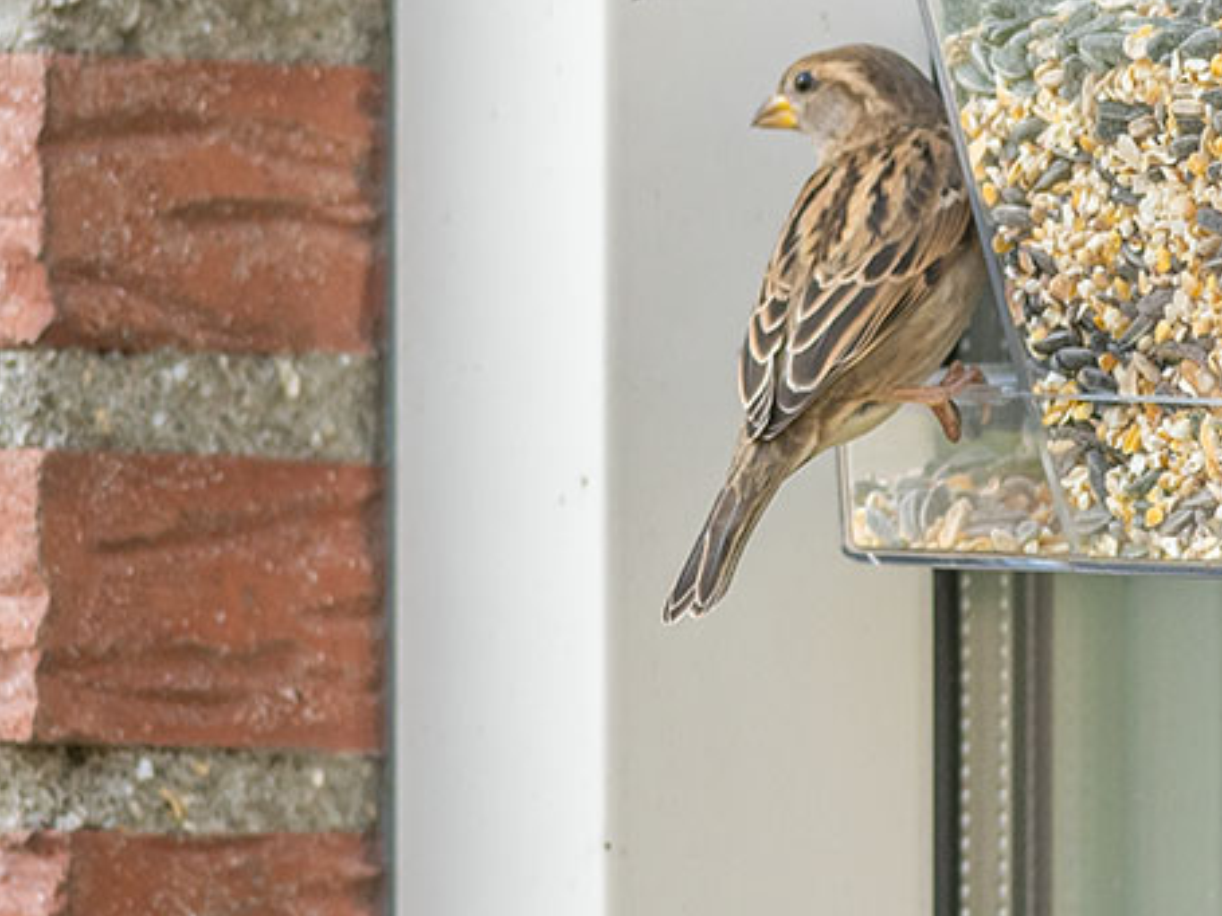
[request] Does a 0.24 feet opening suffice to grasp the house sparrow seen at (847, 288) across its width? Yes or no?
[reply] Yes.
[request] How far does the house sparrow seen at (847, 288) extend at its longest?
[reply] 0.5 feet.
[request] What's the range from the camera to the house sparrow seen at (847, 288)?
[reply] 4.0 feet.
